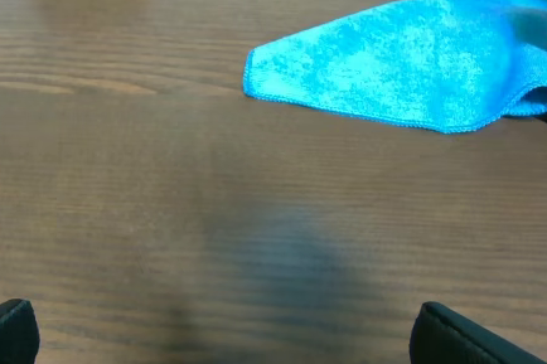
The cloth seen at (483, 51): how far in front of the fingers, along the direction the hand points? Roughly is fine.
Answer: The gripper's remaining advance to be level with the cloth seen at (483, 51) is 0.25 metres.
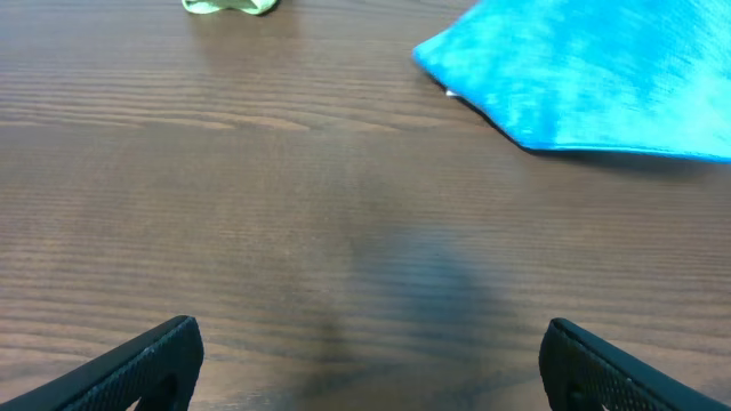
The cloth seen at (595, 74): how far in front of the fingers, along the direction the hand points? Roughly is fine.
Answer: The gripper's remaining advance to be level with the cloth seen at (595, 74) is 0.21 metres.
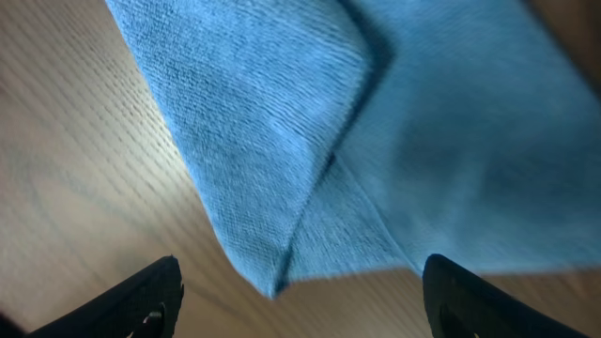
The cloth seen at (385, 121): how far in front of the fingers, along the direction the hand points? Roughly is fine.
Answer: The gripper's remaining advance to be level with the cloth seen at (385, 121) is 0.06 metres.
